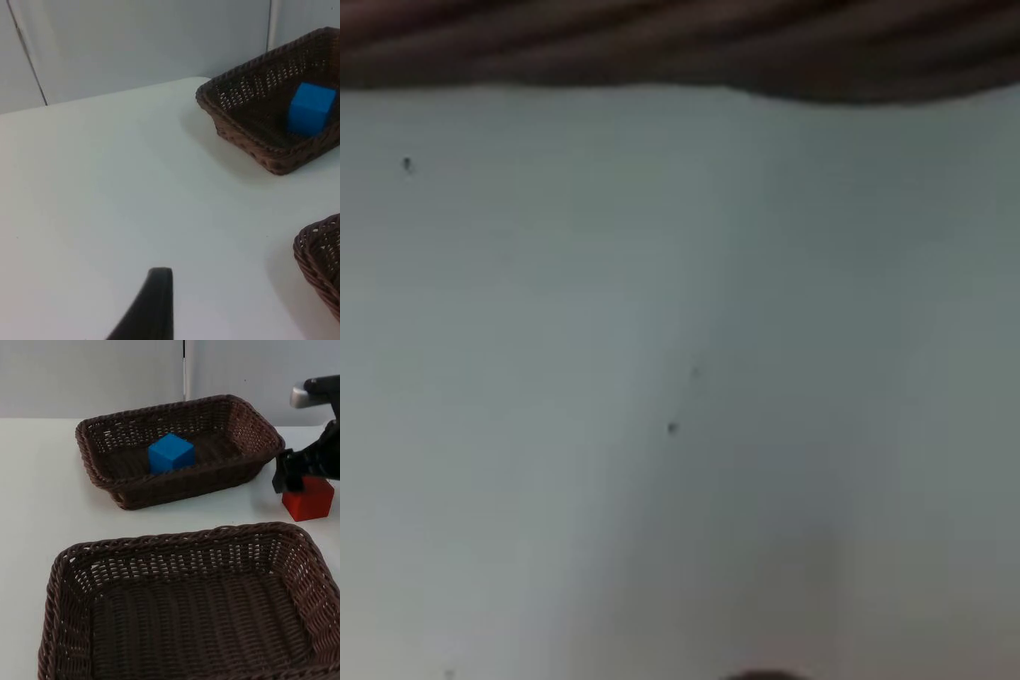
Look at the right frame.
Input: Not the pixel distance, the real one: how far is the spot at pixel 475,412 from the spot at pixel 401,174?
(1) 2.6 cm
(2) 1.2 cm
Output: 1
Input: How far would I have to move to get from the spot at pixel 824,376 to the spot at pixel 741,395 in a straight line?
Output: 0.8 cm.
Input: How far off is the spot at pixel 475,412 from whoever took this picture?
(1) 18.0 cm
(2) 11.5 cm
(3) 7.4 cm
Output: 1
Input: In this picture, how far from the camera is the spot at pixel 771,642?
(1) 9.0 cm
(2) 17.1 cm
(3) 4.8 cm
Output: 2
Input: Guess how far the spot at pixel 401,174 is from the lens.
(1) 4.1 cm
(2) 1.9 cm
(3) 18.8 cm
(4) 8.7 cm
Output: 3
